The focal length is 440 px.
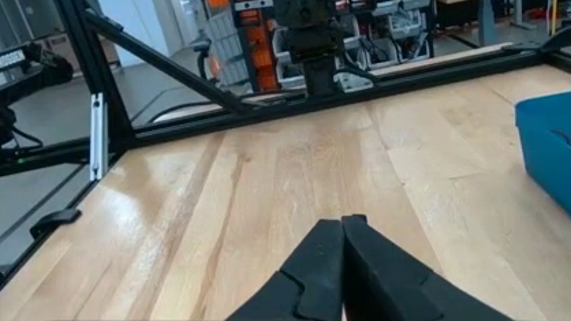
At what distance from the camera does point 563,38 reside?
69.2 cm

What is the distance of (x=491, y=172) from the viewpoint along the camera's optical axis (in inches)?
17.59

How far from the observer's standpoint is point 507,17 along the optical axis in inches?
137.21

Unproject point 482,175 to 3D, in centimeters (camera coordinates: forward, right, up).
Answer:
(44.6, 20.1, -1.5)

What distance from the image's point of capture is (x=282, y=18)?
67.1 cm

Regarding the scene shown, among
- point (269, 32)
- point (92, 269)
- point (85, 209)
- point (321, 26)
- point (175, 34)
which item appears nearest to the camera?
point (92, 269)

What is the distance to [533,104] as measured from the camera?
0.415 meters

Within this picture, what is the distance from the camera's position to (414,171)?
1.592 feet

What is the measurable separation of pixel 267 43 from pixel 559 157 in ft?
7.361

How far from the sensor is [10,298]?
43.9 cm

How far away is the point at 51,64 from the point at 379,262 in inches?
33.98

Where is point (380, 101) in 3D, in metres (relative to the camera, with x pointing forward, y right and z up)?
(0.713, 0.154, 0.095)

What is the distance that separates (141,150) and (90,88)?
130 mm

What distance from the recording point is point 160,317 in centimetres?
36.3

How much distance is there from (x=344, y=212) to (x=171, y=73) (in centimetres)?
42.3

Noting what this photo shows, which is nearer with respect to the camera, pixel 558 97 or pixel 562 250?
pixel 562 250

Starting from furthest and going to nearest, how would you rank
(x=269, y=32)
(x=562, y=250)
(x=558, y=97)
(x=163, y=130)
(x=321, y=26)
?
(x=269, y=32)
(x=163, y=130)
(x=321, y=26)
(x=558, y=97)
(x=562, y=250)

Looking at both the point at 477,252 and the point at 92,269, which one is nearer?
the point at 477,252

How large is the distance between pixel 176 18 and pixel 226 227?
4961 mm

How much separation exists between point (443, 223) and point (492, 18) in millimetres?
2285

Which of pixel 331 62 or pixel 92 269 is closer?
pixel 92 269

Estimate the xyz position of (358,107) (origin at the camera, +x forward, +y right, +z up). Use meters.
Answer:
(0.716, 0.119, 0.086)

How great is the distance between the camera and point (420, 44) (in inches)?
85.41
